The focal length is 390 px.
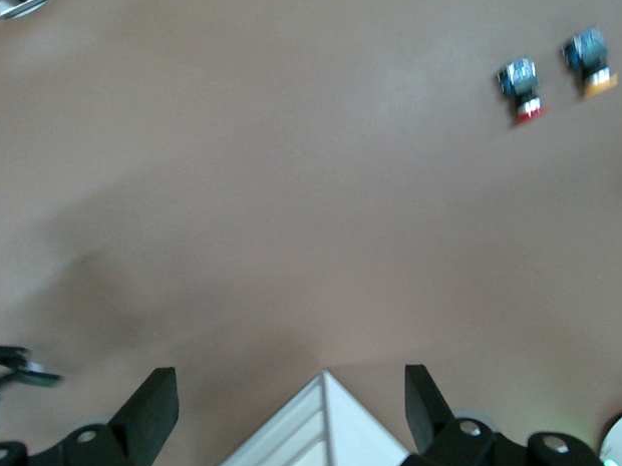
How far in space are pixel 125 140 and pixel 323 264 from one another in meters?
0.33

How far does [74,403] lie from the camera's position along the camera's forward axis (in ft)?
1.93

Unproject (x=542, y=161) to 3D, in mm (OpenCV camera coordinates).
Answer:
(330, -102, 545)

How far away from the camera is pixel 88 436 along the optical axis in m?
0.10

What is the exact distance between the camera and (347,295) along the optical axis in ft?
1.86

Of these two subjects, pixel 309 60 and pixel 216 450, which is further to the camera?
pixel 216 450

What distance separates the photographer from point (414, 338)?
57.5 centimetres

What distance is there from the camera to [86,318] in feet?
1.87

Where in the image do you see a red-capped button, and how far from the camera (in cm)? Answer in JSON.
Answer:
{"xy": [522, 91], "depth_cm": 51.3}

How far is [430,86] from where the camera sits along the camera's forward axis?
1.747ft

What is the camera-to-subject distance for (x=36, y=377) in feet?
1.85

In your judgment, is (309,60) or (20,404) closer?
(309,60)

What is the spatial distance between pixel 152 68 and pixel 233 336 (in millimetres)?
393

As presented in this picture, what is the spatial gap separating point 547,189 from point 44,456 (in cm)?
61.8

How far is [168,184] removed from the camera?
54.8cm

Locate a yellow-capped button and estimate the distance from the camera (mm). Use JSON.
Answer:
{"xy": [590, 61], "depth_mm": 506}

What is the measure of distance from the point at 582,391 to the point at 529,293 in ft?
0.60

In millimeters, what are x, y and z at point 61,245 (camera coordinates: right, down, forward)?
(-359, 17, 559)

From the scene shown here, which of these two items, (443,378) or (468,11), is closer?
(468,11)
